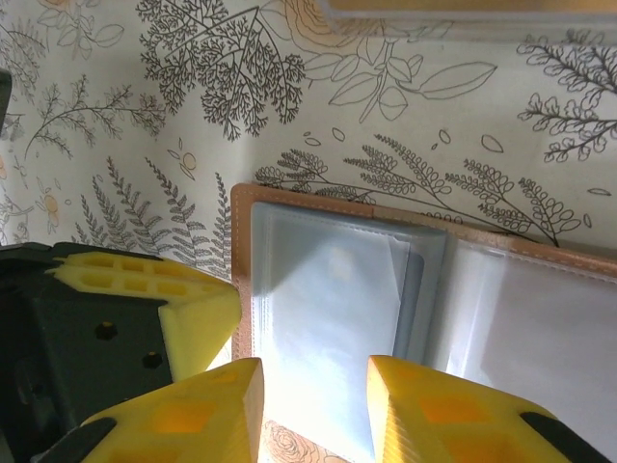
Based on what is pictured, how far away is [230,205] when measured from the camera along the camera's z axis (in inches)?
6.26

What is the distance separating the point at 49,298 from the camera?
0.103m

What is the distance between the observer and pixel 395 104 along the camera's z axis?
0.381ft

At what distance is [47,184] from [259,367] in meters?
0.211

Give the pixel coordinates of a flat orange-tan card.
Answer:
(464,9)

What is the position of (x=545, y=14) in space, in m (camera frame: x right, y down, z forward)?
(0.058, -0.053, 0.092)

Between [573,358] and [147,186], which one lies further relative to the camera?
[147,186]

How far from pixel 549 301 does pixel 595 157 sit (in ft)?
0.129

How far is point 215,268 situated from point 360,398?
0.280 feet

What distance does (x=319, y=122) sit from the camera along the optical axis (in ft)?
0.426

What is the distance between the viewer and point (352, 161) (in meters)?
0.128

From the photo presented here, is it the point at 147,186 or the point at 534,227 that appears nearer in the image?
the point at 534,227

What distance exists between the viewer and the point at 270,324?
0.490ft

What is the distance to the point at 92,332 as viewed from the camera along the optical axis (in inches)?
4.28

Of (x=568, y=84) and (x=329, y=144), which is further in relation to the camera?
(x=329, y=144)

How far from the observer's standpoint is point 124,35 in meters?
0.162

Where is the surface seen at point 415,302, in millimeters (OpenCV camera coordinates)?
(33, 22, 117)

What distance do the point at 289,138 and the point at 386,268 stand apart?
0.192 feet
